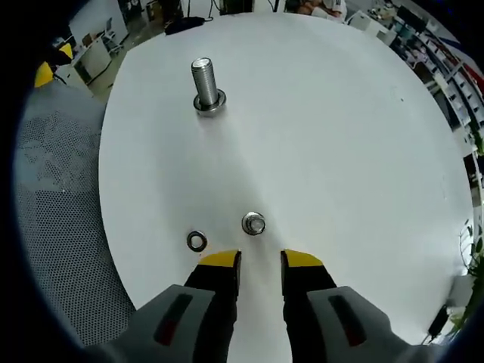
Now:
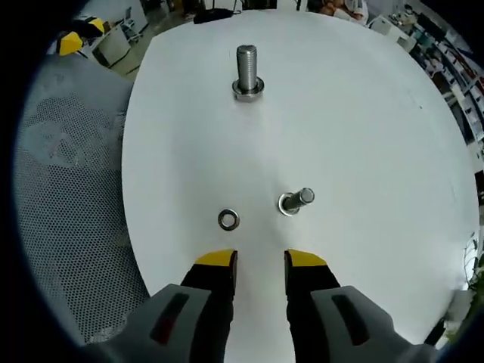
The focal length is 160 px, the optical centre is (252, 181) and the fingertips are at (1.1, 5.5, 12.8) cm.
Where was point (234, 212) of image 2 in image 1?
[200, 233]
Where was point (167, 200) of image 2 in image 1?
[141, 221]
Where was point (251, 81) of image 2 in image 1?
[211, 95]
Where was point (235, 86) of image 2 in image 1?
[197, 102]
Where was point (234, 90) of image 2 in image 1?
[196, 106]
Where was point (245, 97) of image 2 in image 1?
[207, 112]
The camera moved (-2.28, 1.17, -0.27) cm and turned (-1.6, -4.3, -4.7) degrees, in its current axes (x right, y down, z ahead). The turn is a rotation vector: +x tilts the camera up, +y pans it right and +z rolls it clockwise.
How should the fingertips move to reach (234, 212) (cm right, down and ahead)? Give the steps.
In image 1: (200, 233)
Lens distortion: too large to triangulate
Estimated depth ~ 14.2 cm
Right of the camera = (x - centre x) * depth / focal length = (234 - 252) * 14.2 / 160 = -1.6 cm
Down from the camera = (y - centre y) * depth / focal length = (212 - 181) * 14.2 / 160 = 2.8 cm
Offset = (right, down, depth) - fingertips = (-1.6, 2.8, 14.2) - (1.1, 5.5, 12.8) = (-2.7, -2.7, 1.4) cm
Between the fingers? no
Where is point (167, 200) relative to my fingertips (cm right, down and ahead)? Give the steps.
In image 1: (141, 221)
Lens distortion: too large to triangulate
Estimated depth ~ 14.7 cm
Right of the camera ~ -8.7 cm
Down from the camera ~ 1.9 cm
Offset = (right, down, depth) - fingertips = (-8.7, 1.9, 14.7) - (1.1, 5.5, 12.8) = (-9.8, -3.6, 1.9) cm
Between the fingers? no
